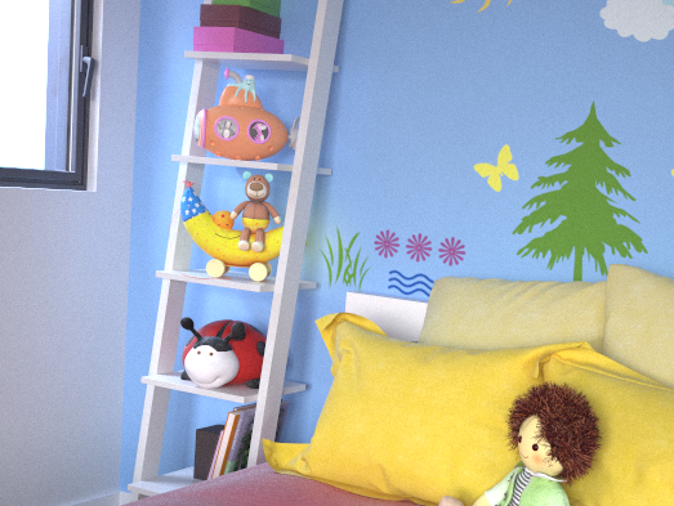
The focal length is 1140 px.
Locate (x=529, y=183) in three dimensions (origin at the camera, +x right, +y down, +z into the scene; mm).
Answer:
(477, -172, 2848)

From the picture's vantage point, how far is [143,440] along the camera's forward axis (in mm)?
3107

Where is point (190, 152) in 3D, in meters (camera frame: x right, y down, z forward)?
(-0.39, -0.27, 3.16)

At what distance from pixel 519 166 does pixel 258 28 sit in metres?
0.80

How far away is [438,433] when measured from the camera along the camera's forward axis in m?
2.21

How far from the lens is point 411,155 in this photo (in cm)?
302

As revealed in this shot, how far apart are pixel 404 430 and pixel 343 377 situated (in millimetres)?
222

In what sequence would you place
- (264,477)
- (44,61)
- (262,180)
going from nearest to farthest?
1. (264,477)
2. (262,180)
3. (44,61)

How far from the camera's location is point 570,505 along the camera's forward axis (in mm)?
2060

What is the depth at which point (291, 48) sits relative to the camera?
10.5 feet

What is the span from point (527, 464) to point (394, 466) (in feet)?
1.13

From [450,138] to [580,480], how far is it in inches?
45.2

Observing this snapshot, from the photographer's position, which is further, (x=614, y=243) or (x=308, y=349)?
(x=308, y=349)

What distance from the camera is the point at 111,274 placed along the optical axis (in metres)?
3.47

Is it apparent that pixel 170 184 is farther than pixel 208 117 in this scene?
Yes

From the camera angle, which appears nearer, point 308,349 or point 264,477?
point 264,477

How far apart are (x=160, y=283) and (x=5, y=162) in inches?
22.4

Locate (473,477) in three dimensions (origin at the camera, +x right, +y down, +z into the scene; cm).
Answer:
(26, 43, 218)

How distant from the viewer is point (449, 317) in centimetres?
265

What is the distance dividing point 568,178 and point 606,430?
903 mm

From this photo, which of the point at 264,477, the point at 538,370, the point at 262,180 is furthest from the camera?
the point at 262,180

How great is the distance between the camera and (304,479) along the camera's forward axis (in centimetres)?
238

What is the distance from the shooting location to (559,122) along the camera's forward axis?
9.20 feet
